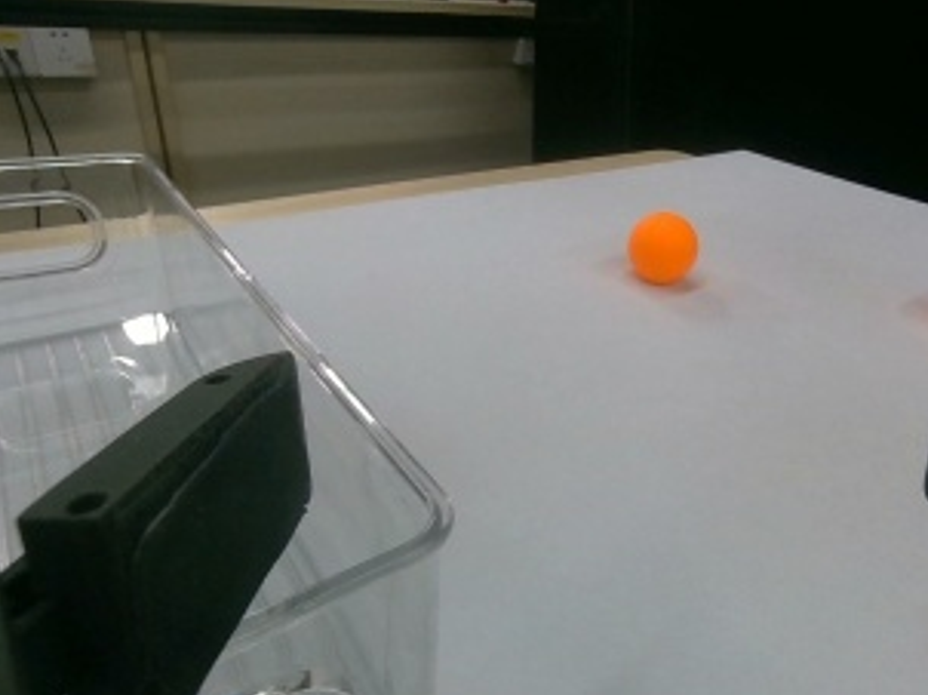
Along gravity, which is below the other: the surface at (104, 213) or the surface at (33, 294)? The surface at (33, 294)
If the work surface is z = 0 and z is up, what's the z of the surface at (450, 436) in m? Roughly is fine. Approx. 0.00 metres
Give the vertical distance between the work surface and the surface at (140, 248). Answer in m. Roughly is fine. Approx. 0.03 metres
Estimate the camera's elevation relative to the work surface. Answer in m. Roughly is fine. Approx. 0.16 metres
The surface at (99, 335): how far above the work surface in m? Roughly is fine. Approx. 0.00 metres
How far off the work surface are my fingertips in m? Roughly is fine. Approx. 0.09 metres
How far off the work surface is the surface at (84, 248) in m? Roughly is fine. Approx. 0.03 metres
